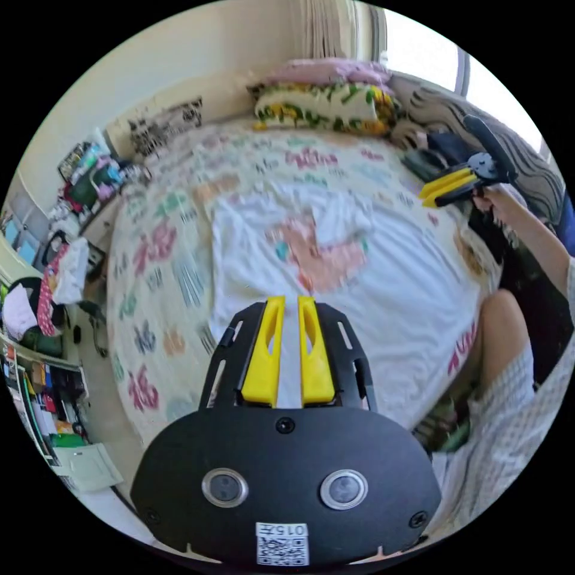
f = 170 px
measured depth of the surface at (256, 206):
49.5 centimeters
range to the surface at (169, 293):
40.0 centimeters
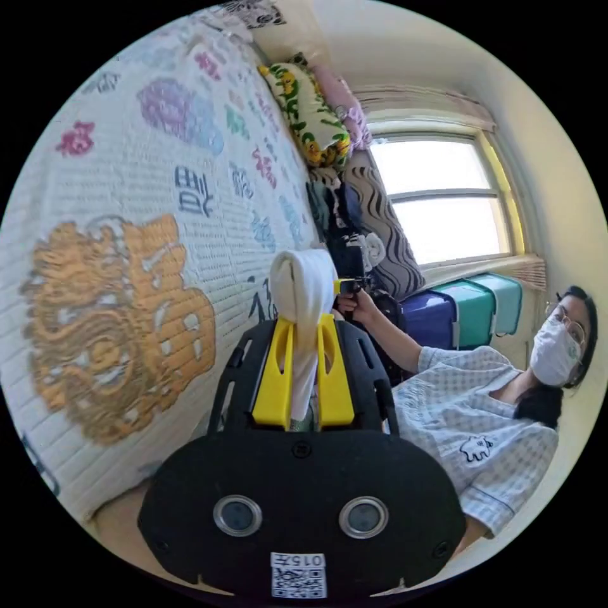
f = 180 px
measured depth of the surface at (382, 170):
149.7 centimeters
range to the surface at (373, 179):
117.9 centimeters
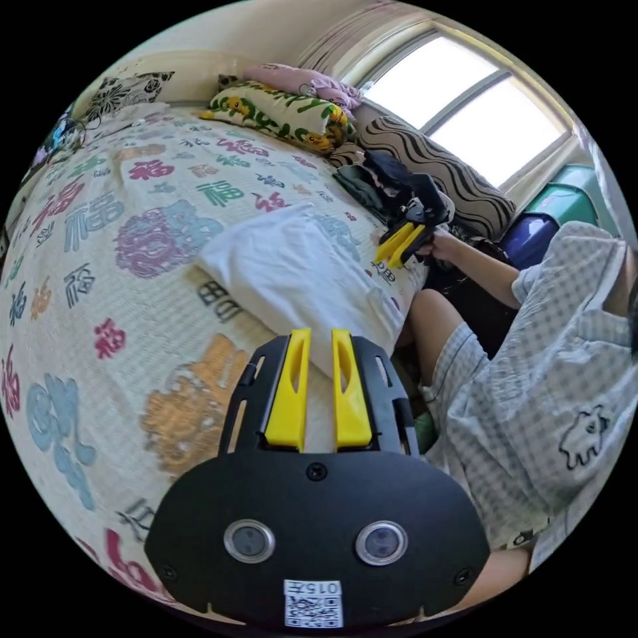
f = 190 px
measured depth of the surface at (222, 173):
38.8 centimeters
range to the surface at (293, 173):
59.7 centimeters
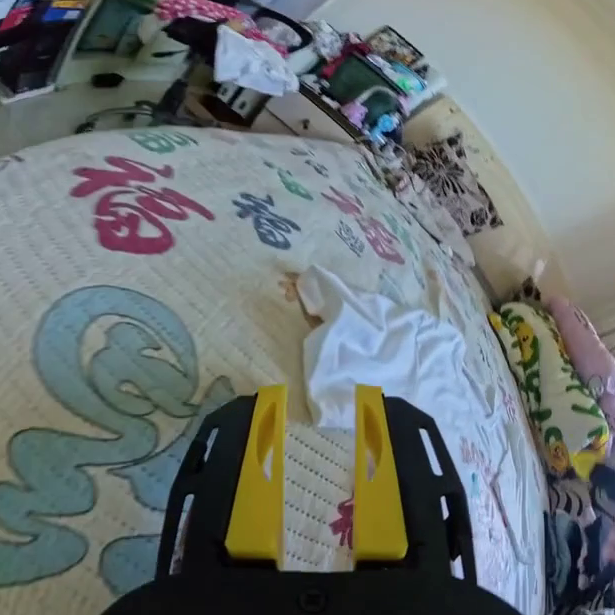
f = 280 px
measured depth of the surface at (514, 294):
181.8 centimeters
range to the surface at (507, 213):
171.3 centimeters
